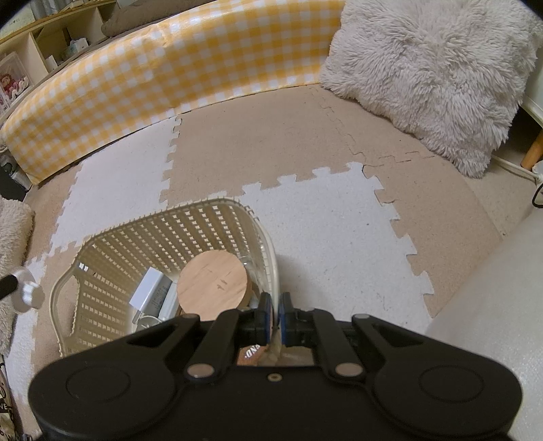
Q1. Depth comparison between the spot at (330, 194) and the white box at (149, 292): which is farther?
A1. From the camera's viewpoint, the farther of the spot at (330, 194) and the white box at (149, 292) is the spot at (330, 194).

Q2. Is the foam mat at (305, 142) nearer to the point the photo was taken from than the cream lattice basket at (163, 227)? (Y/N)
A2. N.

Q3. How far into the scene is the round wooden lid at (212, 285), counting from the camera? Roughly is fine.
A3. The range from the camera to the round wooden lid at (212, 285) is 21 cm.

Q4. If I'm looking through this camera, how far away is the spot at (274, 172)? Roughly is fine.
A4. The spot at (274, 172) has a depth from the camera of 34 cm.

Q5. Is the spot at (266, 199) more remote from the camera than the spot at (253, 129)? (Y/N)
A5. N.

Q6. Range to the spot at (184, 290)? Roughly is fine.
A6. The spot at (184, 290) sits 22 cm from the camera.

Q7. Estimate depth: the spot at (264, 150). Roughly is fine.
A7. The spot at (264, 150) has a depth from the camera of 37 cm.

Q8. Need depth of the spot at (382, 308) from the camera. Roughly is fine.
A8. The distance from the camera to the spot at (382, 308) is 22 cm.

